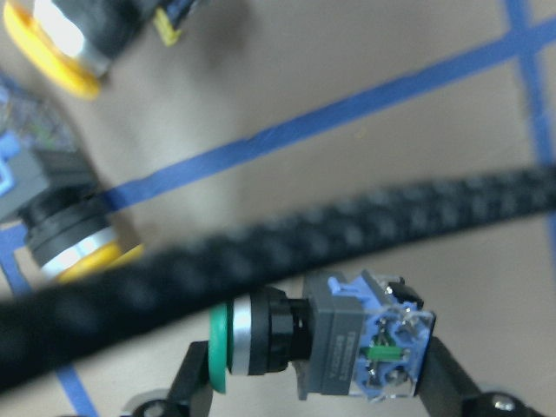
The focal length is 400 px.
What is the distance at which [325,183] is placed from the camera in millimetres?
192

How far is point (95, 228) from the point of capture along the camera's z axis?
0.184 meters

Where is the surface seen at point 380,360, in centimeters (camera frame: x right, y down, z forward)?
(3.2, 5.0, 13.3)

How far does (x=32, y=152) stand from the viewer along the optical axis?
170mm

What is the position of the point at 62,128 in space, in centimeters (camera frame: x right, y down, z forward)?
(-10.1, -3.7, 18.4)

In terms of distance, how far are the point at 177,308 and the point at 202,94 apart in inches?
3.74

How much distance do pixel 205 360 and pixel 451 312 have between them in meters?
0.134

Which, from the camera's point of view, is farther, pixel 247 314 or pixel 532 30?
pixel 532 30

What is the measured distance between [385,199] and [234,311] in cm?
9.8

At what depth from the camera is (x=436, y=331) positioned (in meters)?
0.211

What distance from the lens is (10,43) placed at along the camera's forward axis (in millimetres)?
173

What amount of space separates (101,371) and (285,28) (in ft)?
0.640

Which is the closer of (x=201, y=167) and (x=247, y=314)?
(x=247, y=314)

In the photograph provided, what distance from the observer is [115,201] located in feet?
0.630

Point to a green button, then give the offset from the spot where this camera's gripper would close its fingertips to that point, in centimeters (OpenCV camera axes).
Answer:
(347, 339), offset (0.9, -1.6, -3.1)

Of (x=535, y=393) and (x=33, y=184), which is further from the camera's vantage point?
(x=535, y=393)

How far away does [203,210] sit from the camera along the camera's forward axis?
0.194 meters

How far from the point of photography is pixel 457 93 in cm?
18.4
